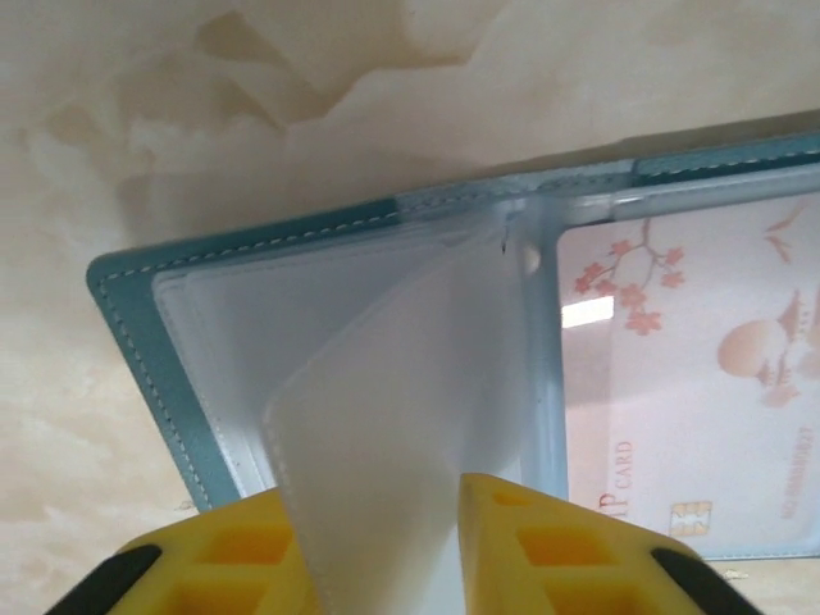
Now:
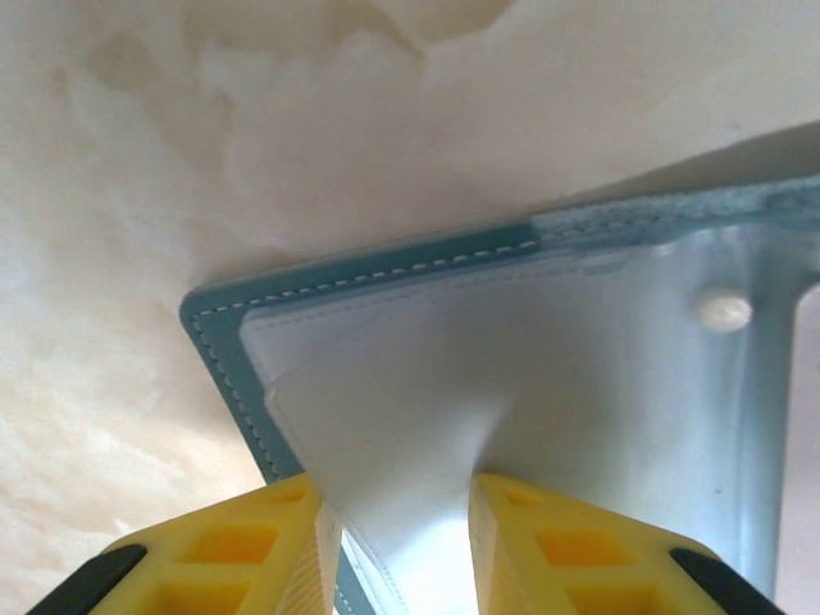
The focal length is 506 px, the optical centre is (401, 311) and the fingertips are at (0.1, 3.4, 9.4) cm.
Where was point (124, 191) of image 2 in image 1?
[69, 218]
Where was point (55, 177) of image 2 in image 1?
[13, 207]
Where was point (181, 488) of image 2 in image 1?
[109, 469]
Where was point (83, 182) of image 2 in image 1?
[37, 211]
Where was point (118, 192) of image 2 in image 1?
[64, 219]
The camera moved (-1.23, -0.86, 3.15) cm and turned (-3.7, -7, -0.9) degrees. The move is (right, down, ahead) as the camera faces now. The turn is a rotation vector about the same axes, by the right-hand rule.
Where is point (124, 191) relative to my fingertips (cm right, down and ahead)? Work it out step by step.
In image 1: (69, 218)
Lens distortion: small, but the shift is too small to rely on once the turn is undone
Depth by eye ≈ 7.9 cm
Right of the camera = (x − centre x) × depth / focal length = (124 − 401) × 7.9 / 506 = -4.3 cm
Down from the camera = (y − centre y) × depth / focal length = (191 − 311) × 7.9 / 506 = -1.9 cm
From the fingertips = (right, down, depth) − fingertips = (-4.3, -1.9, 7.9) − (0.1, 3.4, 9.4) = (-4.4, -5.3, -1.5) cm
Between the fingers? no
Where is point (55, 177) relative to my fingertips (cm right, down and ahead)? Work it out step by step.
In image 1: (13, 207)
Lens distortion: small
Without the rotation = (13, 207) rotated by (3.7, 7, 0.9) degrees = (100, 177)
Parallax in x = 100 − 55 = 45 px
Pixels from centre = 100 − 401 = -301 px
Depth = (focal length × move right − pixels from centre × move ahead) / parallax = (506 × (-1.23) − (-301) × 3.15) / 45 = (-622.38 − (-948.15)) / 45 = 325.77 / 45 = 7.2 cm
Right of the camera = (x − centre x) × depth / focal length = (55 − 401) × 7.2 / 506 = -4.9 cm
Down from the camera = (y − centre y) × depth / focal length = (177 − 311) × 7.2 / 506 = -1.9 cm
From the fingertips = (right, down, depth) − fingertips = (-4.9, -1.9, 7.2) − (0.1, 3.4, 9.4) = (-5.0, -5.3, -2.2) cm
Between the fingers? no
